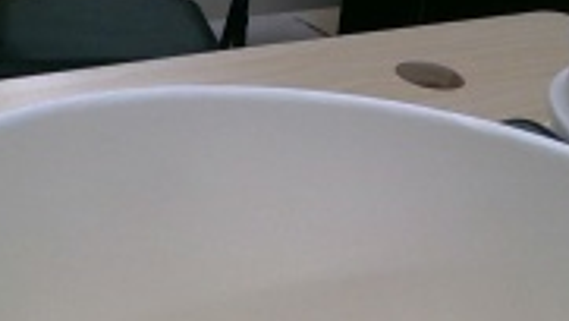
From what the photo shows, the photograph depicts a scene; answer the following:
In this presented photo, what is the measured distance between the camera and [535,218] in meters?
0.094

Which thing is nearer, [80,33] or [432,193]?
[432,193]

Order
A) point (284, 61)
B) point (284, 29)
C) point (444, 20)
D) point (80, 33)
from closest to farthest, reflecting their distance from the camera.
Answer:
point (284, 61) < point (80, 33) < point (444, 20) < point (284, 29)

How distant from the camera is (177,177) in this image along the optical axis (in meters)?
0.094

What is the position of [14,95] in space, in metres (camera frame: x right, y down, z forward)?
(-0.163, -0.039, 0.398)

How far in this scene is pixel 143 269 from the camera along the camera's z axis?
3.71 inches

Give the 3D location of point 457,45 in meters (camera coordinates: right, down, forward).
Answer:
(0.136, -0.091, 0.565)

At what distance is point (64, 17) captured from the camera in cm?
116.2

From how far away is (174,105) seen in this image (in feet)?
0.307

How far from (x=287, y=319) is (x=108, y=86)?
347 mm

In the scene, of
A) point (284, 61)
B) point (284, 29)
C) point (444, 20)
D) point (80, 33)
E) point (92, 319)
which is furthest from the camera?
point (284, 29)

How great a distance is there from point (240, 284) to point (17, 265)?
3.3 centimetres

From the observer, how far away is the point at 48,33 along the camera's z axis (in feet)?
3.591

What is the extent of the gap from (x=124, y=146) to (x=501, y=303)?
5.6 centimetres

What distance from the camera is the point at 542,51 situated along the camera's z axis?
57.9 cm

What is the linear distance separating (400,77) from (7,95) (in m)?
0.266

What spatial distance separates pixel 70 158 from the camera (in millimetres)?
86

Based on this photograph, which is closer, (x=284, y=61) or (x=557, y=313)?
(x=557, y=313)

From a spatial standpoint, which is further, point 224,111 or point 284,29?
point 284,29

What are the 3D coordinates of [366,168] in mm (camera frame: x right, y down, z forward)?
(11, 1, 99)

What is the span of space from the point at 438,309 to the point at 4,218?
61mm

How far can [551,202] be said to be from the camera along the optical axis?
0.092 metres
